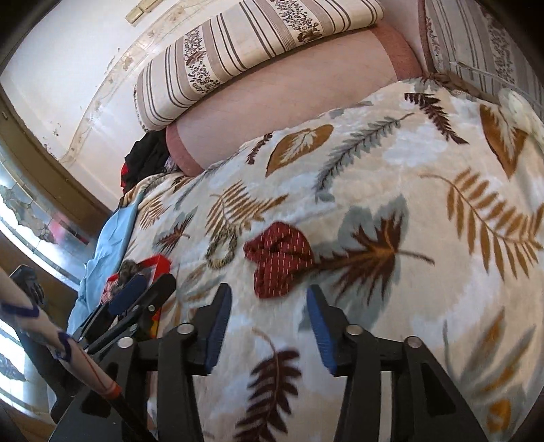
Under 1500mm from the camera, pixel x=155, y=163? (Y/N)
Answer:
Y
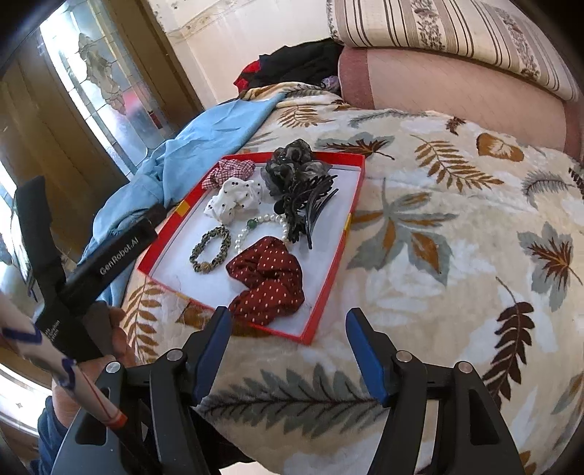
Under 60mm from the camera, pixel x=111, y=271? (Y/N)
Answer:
N
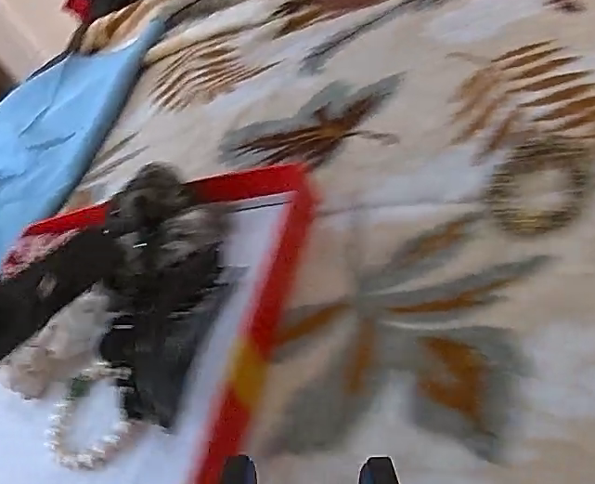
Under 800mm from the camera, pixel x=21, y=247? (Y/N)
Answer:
Y
